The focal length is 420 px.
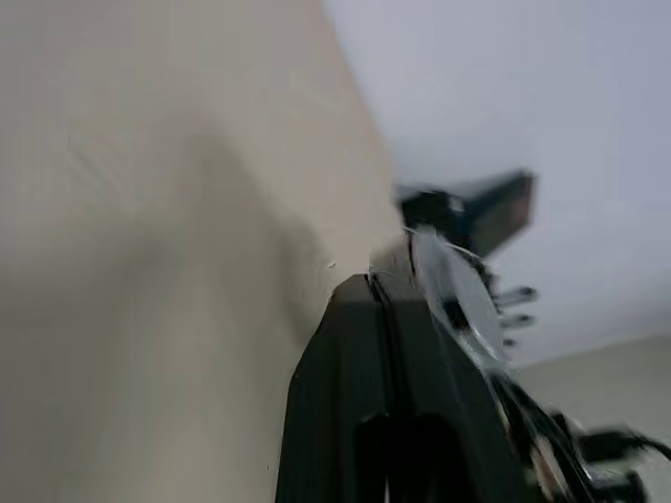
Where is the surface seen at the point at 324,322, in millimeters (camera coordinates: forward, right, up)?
(74, -2, -12)

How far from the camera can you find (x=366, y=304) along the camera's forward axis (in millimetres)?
74

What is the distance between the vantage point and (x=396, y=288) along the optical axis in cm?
8.1

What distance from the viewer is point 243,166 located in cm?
23.3

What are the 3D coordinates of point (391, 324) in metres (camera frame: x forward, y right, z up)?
(0.069, 0.009, -0.011)

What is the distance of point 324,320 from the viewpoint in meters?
0.07

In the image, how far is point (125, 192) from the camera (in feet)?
0.47

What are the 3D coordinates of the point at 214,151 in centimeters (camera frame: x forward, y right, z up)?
(20.8, -6.1, 5.3)

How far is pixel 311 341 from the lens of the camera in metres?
0.07

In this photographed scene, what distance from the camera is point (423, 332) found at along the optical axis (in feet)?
0.22

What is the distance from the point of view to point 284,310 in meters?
0.23

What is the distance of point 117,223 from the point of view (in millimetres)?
136
